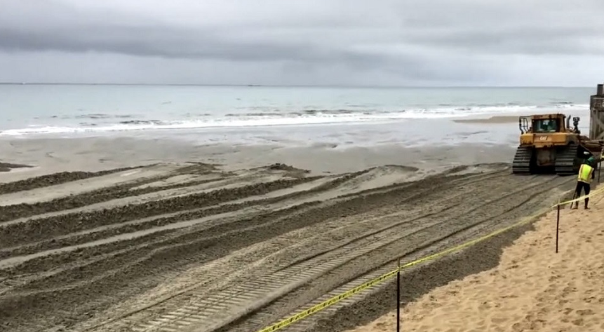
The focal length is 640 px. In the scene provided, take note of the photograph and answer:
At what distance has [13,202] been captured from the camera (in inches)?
622

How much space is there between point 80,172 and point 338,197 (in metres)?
8.60

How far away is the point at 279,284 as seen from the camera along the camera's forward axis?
31.8 feet

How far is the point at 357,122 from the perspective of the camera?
54262 millimetres

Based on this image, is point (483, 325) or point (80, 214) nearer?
point (483, 325)

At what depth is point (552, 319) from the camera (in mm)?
7391

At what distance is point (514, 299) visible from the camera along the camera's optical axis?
27.4ft

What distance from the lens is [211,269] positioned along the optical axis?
1057 cm

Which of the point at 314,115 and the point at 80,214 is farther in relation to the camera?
the point at 314,115

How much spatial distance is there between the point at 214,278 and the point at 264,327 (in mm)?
2236

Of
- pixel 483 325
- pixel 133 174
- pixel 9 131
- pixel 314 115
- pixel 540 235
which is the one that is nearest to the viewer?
pixel 483 325

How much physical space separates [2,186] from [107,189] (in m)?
2.93

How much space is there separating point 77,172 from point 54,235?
7.93 metres

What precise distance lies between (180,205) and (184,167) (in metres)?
7.07

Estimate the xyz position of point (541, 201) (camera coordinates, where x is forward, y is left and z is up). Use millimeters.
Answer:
(16801, -6371, -946)

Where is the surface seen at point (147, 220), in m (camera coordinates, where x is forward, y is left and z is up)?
(13.89, 3.36, -1.19)

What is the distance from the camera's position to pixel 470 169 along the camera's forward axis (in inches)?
933

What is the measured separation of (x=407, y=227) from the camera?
13.6 meters

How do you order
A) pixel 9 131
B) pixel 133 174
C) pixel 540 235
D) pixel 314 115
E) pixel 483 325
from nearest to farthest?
1. pixel 483 325
2. pixel 540 235
3. pixel 133 174
4. pixel 9 131
5. pixel 314 115

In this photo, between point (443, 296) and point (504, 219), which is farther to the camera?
point (504, 219)

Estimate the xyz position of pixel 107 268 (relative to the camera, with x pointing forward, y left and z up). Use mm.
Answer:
(10591, 3235, -1698)

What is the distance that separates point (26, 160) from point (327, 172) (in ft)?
39.1

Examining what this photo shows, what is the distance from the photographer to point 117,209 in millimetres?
14674
